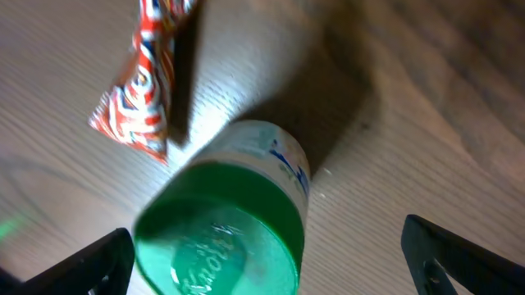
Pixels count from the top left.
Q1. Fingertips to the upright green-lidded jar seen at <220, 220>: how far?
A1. 2.0 cm

